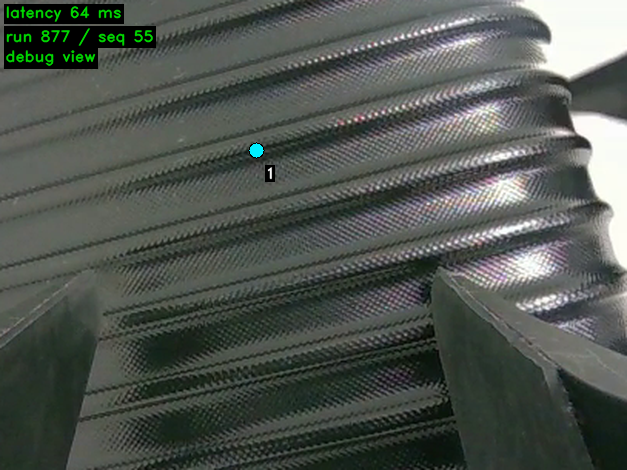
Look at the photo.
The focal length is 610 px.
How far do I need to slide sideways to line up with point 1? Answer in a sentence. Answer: Lining my fingers up with point 1 takes a sideways move of 0.3 cm left.
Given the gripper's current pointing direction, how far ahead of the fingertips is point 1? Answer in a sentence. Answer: The forward offset of point 1 from the gripper's fingertips along the gripper's axis is 4.2 cm.
